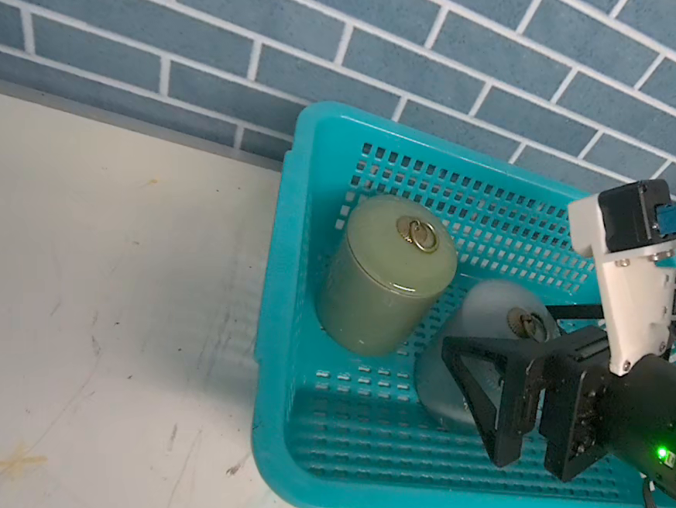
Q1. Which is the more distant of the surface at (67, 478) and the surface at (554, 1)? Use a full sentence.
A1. Of the surface at (67, 478) and the surface at (554, 1), the more distant from the viewpoint is the surface at (554, 1).

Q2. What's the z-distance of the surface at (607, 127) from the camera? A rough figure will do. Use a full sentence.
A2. The distance from the camera to the surface at (607, 127) is 45 cm.

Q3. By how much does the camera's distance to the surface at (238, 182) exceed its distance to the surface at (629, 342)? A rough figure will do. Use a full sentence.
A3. Relative to the camera, the surface at (238, 182) is deeper than the surface at (629, 342) by 23 cm.

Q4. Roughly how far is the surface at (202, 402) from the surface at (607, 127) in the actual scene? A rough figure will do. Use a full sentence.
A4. In the real scene, the surface at (202, 402) and the surface at (607, 127) are separated by 40 cm, point to point.

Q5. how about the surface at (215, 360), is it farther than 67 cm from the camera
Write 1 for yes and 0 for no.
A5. 0

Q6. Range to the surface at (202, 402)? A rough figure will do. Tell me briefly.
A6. The depth at the surface at (202, 402) is 35 cm.

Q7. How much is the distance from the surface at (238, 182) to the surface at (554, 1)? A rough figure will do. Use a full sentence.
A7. The vector from the surface at (238, 182) to the surface at (554, 1) has a length of 29 cm.

